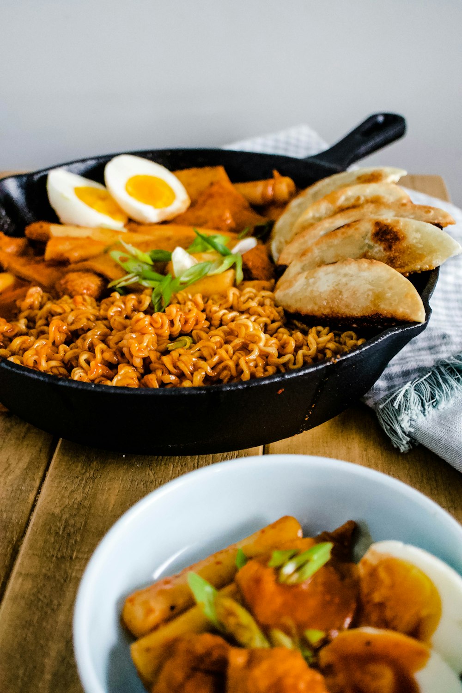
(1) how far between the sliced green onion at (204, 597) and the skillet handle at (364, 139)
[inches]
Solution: 14.4 inches
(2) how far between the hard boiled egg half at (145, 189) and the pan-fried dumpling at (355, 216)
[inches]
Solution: 6.3 inches
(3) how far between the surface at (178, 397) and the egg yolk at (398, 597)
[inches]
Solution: 4.7 inches
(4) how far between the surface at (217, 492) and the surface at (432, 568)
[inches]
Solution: 3.3 inches
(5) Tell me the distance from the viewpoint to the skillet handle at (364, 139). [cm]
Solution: It's about 51.2 centimetres away.
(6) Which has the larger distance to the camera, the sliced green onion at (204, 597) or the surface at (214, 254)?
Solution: The more distant is the surface at (214, 254).
